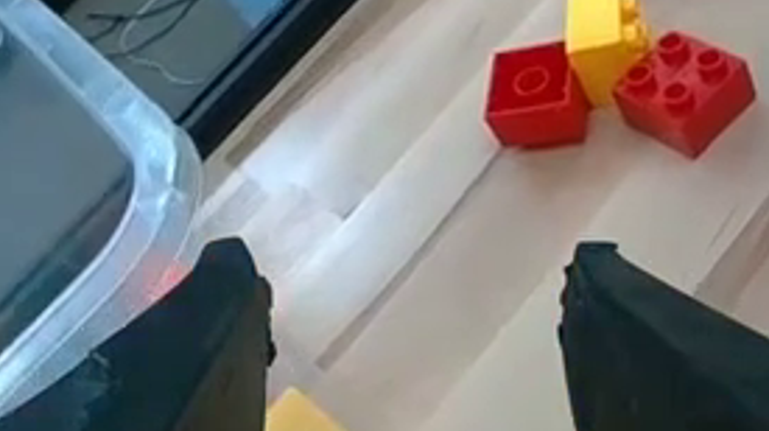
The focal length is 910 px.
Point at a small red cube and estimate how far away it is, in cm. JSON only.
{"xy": [535, 113], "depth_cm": 32.0}
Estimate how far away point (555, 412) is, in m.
0.27
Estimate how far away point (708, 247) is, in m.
0.28
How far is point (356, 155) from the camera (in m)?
0.39
